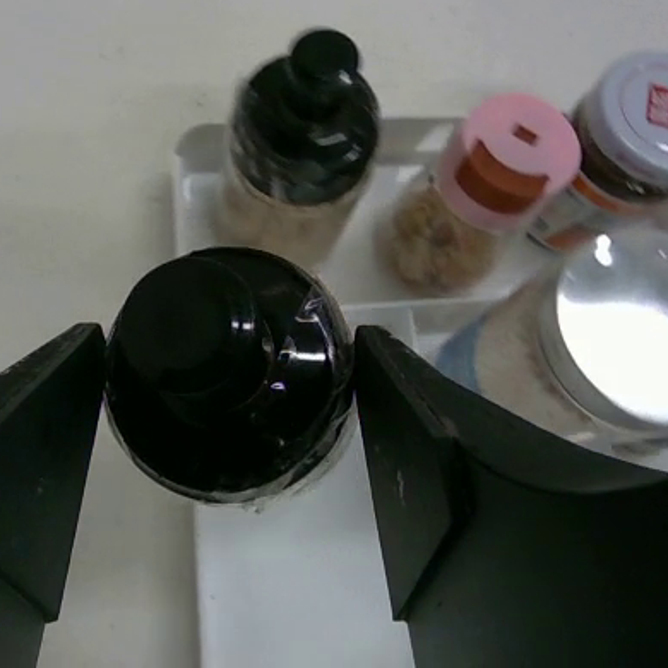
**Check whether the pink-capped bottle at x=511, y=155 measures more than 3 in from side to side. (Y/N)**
N.

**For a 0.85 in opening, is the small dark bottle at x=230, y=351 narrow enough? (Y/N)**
N.

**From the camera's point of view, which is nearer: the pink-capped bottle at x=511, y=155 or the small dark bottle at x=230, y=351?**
The small dark bottle.

